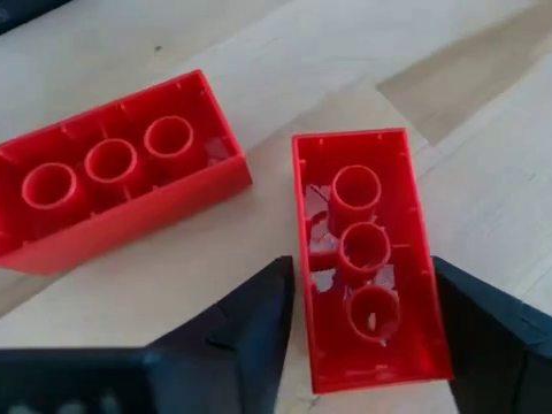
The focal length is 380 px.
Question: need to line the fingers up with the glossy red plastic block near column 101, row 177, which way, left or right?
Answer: For the glossy red plastic block near column 101, row 177, it's left.

